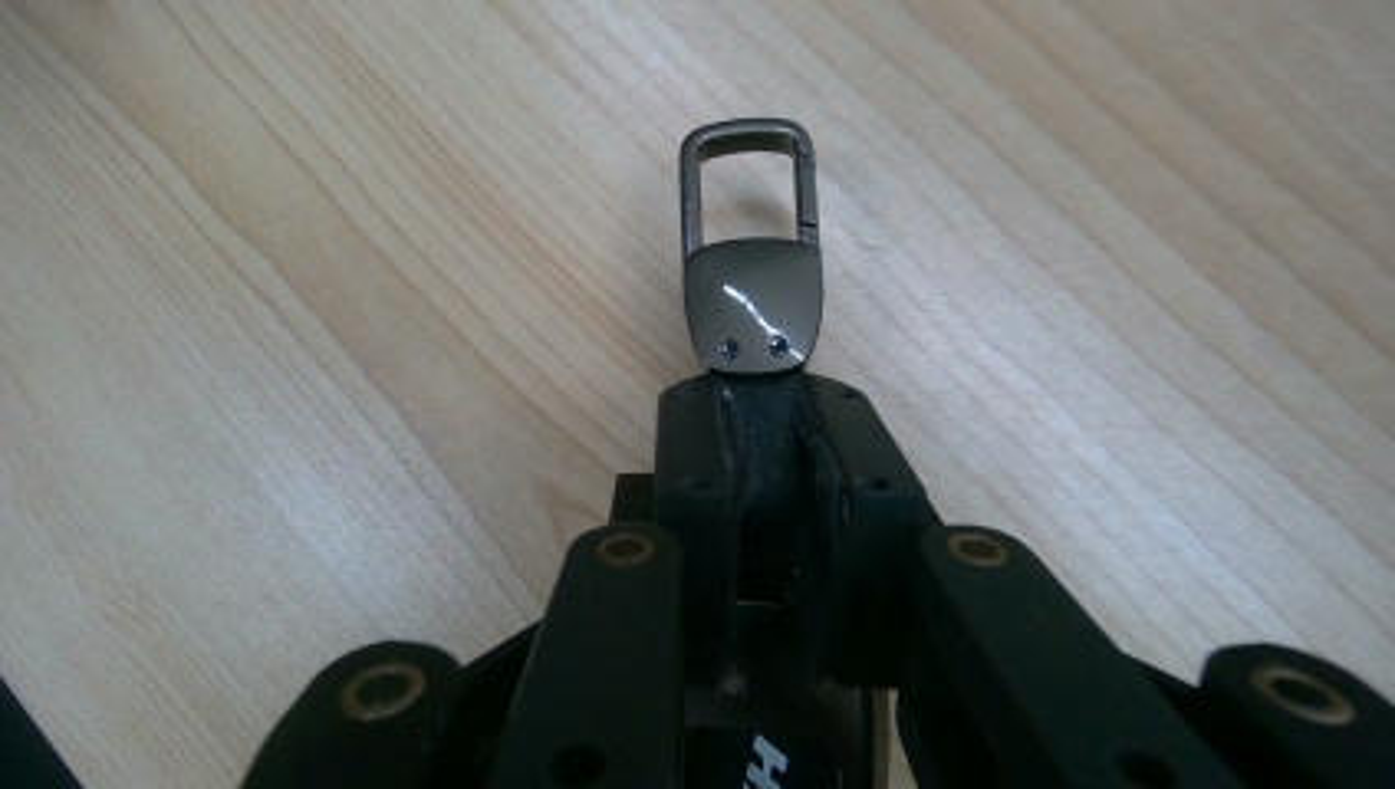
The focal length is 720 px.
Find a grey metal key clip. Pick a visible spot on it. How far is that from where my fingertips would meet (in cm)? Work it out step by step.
Where the fingertips would meet: at (752, 448), depth ≈ 11.2 cm
Grey metal key clip: at (751, 277), depth ≈ 8.7 cm
Forward = object depth − fingertip depth = 8.7 − 11.2 = -2.5 cm
Right of the fingertips ≈ -0.2 cm
Down from the fingertips ≈ -2.3 cm
Straight-line distance = √(forward² + right² + down²) = √((-2.5)² + (-0.2)² + (-2.3)²) = 3.4 cm
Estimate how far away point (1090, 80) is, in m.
0.129
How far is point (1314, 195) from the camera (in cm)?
12.5
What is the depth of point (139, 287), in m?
0.139
